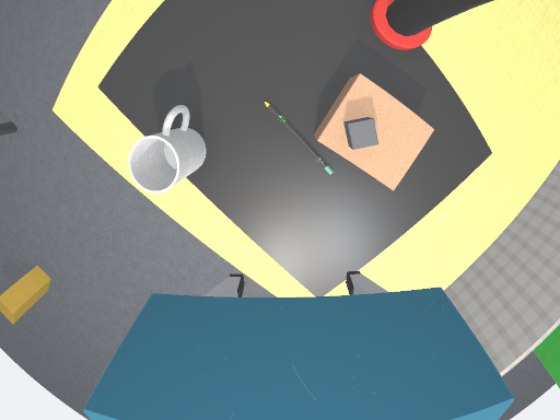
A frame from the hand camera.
A string stretched from point 314,276 to the mug seen at 161,160 would measure 12.2 inches.
The distance from point 235,30 to the box seen at 391,126 is 9.8 inches.
From the lens, the mug seen at 161,160 is about 15.8 inches away.
The range offset of point 314,276 beyond the box seen at 391,126 is 6.2 inches.
Looking at the block seen at 361,132 and the pen seen at 299,138, the one further back is the pen.
Between point 333,265 and point 235,30, the nearer to the camera turns out to be point 235,30.
